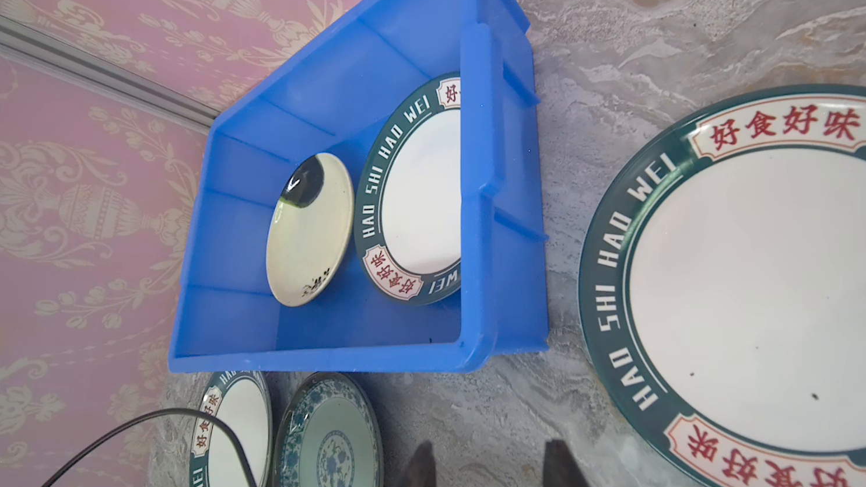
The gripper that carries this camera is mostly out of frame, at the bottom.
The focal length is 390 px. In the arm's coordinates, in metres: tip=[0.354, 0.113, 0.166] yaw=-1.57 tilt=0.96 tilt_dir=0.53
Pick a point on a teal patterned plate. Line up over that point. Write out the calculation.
Teal patterned plate: pixel (328, 470)
Where the gripper would land: (639, 417)
Gap right in the image ≈ -0.279 m
Gap up in the image ≈ -0.054 m
Image right, in the arm's axes = (cos(yaw), sin(yaw)) = (cos(-1.57), sin(-1.57)) = (0.001, -1.000)
Image up, in the arm's axes = (-sin(yaw), cos(yaw)) = (1.000, 0.001)
Move = gap right × image right + gap up × image up = -0.279 × (0.001, -1.000) + (-0.054) × (1.000, 0.001) = (-0.054, 0.279) m
Goal = tip + move = (0.354, 0.113) + (-0.054, 0.279) = (0.300, 0.392) m
Distance to move = √((-0.054)² + 0.279²) = 0.284 m
Lined up before moving (within 0.02 m)? 0.284 ≥ 0.02, so no
